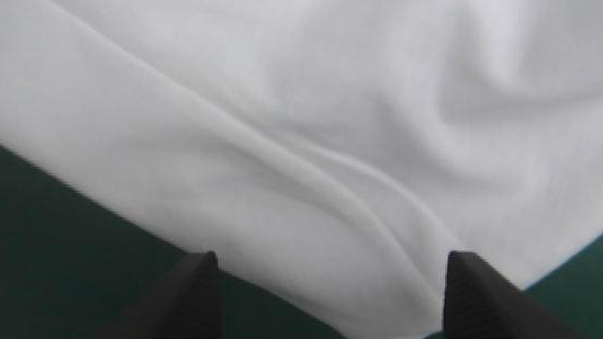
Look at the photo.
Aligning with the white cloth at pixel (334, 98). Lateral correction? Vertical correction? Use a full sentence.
Centering the claw on the white cloth means moving it 0.2 centimeters right and 3.7 centimeters up.
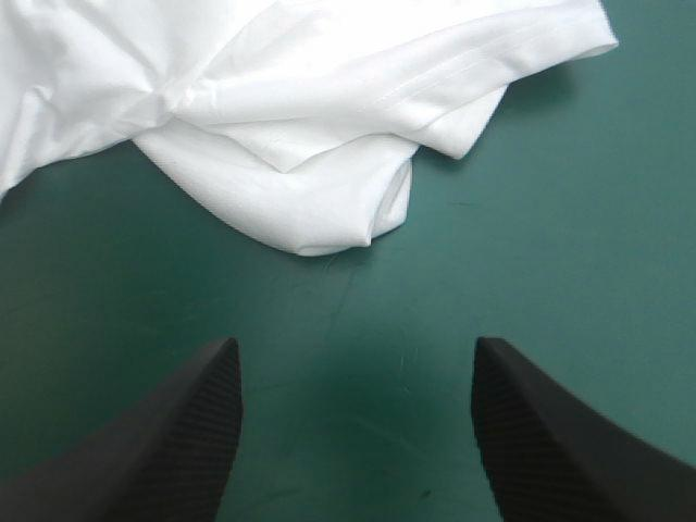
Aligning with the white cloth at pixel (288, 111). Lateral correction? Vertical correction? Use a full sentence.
Centering the claw on the white cloth means moving it 2.9 centimeters left and 3.9 centimeters up.
